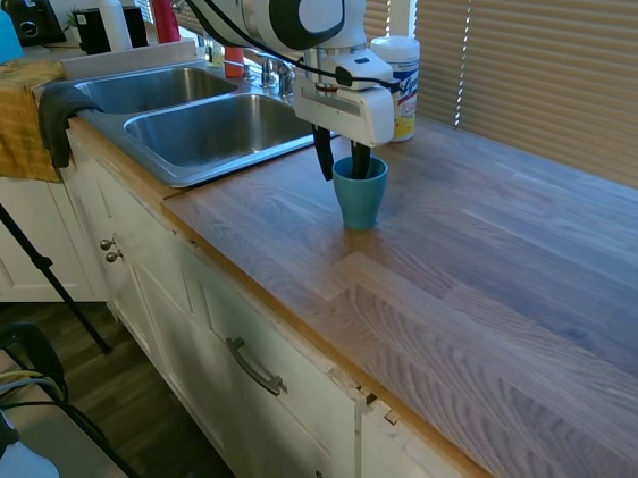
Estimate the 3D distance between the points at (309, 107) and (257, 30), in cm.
19.0
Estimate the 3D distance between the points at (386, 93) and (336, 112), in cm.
8.7
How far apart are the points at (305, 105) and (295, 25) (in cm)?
20.8
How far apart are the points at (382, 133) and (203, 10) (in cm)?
26.1
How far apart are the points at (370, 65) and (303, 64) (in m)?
0.15
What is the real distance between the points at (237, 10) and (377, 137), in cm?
22.2
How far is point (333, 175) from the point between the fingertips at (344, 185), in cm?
3.8
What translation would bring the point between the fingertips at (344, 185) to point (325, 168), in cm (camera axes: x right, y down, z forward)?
-3.2, -2.8, 1.0
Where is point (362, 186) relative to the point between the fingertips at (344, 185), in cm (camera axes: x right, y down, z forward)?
2.9, 0.4, -4.1
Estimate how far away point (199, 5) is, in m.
0.53
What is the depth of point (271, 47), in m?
0.52
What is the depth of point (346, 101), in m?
0.61
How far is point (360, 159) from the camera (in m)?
0.64
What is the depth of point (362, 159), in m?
0.64
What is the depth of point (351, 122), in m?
0.61
